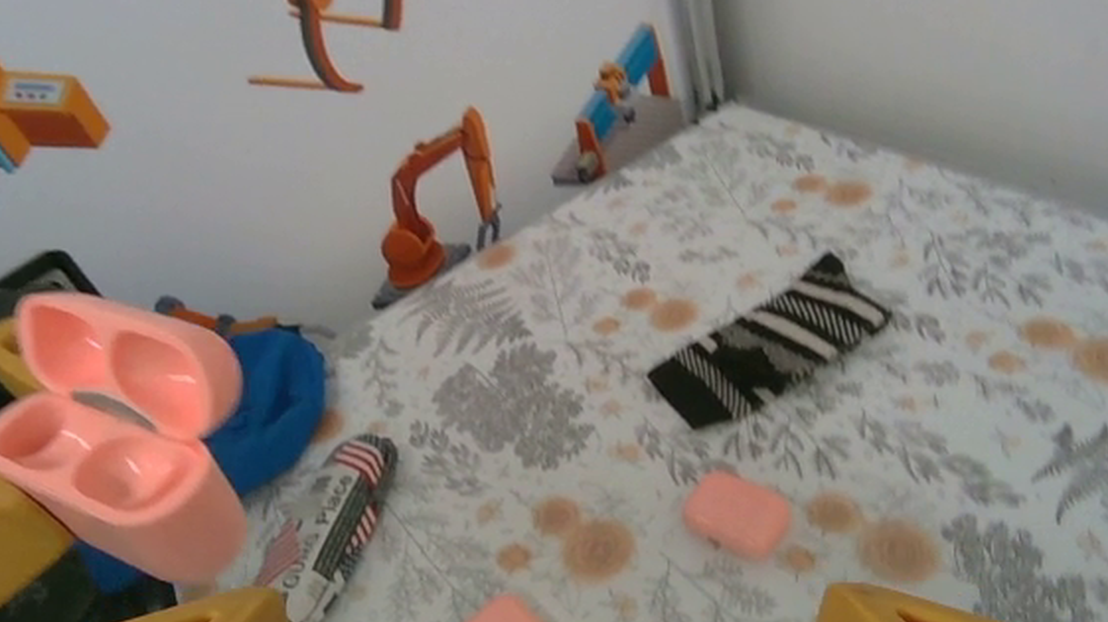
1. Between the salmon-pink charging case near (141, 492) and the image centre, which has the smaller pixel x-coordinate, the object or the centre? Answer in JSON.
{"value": "the object"}
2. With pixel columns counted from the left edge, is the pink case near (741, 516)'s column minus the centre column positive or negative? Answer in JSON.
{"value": "positive"}
